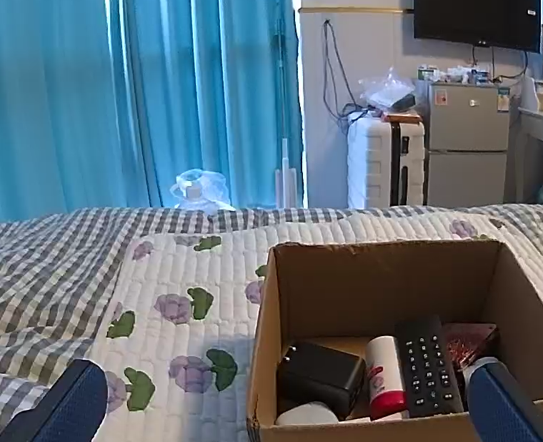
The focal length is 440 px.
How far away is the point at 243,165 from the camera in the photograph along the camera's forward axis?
7.656 ft

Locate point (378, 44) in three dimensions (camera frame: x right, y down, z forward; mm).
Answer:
(523, -880, 2018)

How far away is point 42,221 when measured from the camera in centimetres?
64.6

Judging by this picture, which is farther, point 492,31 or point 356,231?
point 492,31

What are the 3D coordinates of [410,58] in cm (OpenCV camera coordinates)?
(68.9, -82.1, 202.2)

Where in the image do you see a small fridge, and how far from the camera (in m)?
(468, 144), 1.794 m

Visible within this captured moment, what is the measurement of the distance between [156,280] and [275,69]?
189.9 cm

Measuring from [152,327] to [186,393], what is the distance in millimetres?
92

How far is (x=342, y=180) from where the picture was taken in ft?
7.493

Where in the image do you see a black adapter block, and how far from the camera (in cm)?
(321, 372), 33.9 cm

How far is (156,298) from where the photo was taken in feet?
1.502

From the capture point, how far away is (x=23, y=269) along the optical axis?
0.457 metres

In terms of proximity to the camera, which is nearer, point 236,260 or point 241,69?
point 236,260

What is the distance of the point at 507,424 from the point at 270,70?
2257 mm

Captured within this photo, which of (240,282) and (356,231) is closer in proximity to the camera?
(240,282)

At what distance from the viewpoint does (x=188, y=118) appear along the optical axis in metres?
2.261

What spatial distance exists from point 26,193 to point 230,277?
3.612 ft

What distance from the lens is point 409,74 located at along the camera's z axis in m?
2.052

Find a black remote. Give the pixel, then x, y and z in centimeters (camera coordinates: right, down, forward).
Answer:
(429, 369), at (12.7, 11.9, 32.5)

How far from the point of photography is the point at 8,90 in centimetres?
116.7
